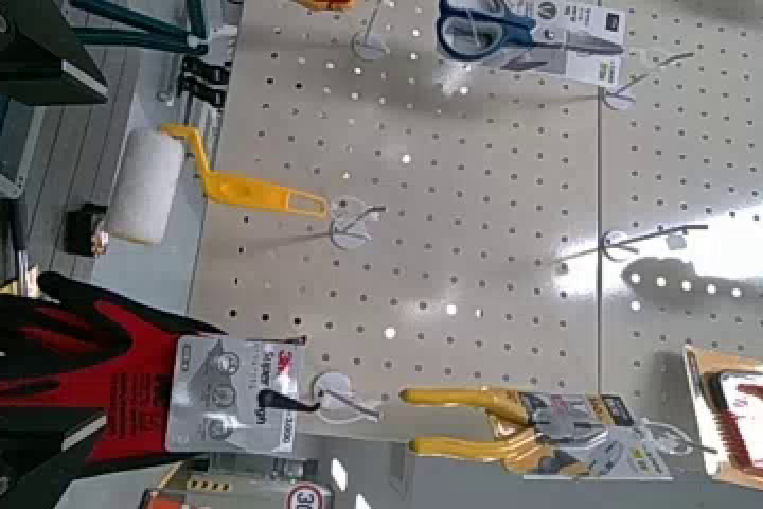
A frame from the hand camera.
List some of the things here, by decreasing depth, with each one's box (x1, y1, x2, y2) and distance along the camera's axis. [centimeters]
1. metal pegboard hook: [602, 51, 695, 110], 50.6 cm
2. metal pegboard hook: [352, 0, 390, 62], 47.7 cm
3. metal pegboard hook: [600, 225, 708, 261], 46.8 cm
4. metal pegboard hook: [329, 197, 386, 250], 43.4 cm
5. blue handled scissors: [437, 0, 623, 62], 40.4 cm
6. metal pegboard hook: [312, 371, 384, 424], 40.1 cm
7. metal pegboard hook: [636, 418, 718, 456], 36.1 cm
8. yellow handled pliers: [401, 388, 604, 473], 33.2 cm
9. yellow handled paint roller: [106, 123, 331, 244], 32.5 cm

